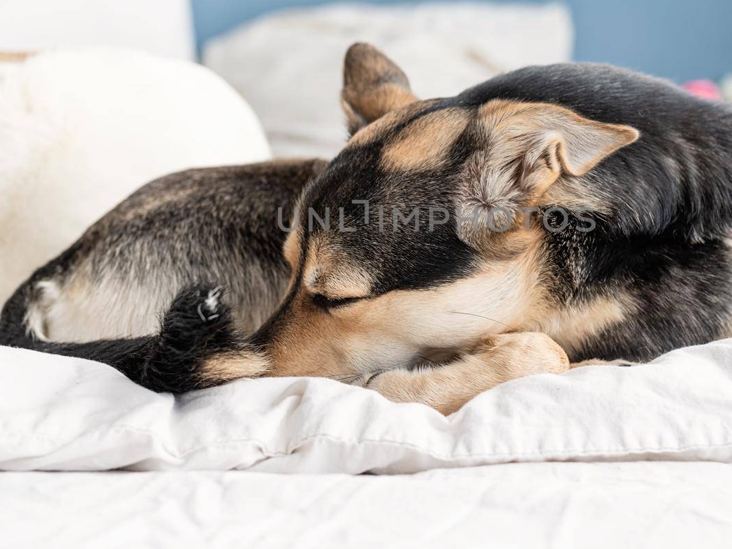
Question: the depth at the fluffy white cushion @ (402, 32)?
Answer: about 1304 mm

